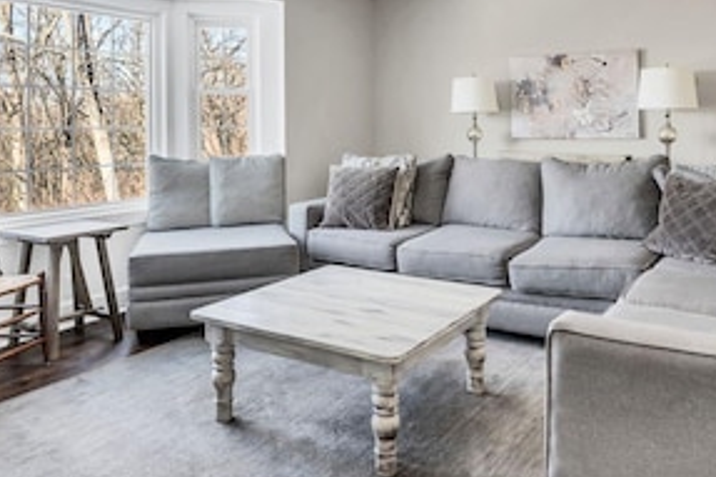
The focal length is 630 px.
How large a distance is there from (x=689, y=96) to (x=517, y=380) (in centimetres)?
200

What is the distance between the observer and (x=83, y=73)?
3.93 meters

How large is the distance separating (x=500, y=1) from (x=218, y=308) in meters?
3.15

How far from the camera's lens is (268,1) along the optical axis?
429 centimetres

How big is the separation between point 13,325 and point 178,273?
855 millimetres

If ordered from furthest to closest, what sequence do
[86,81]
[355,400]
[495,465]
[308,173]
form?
[308,173], [86,81], [355,400], [495,465]

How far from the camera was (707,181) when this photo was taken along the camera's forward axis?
3213 millimetres

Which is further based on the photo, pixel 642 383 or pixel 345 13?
pixel 345 13

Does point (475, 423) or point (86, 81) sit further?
point (86, 81)

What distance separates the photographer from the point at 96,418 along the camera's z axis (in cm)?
266

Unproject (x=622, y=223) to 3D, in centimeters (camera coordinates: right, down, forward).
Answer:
(150, -11, 359)

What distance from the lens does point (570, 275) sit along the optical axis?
10.4 ft

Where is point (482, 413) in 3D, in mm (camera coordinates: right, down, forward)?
(493, 654, 2635)

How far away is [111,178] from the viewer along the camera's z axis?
4170mm

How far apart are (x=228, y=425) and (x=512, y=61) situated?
3.15 metres

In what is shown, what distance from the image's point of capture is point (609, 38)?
13.2ft

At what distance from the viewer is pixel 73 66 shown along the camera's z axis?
388cm

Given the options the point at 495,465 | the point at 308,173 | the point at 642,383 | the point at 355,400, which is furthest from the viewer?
the point at 308,173

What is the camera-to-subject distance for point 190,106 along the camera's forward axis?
14.5ft

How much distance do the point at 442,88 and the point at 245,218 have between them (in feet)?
6.03

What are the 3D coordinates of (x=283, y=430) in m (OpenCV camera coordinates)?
(-0.28, 0.68, 2.53)

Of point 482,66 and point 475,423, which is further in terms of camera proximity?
point 482,66

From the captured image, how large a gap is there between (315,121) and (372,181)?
0.94 m
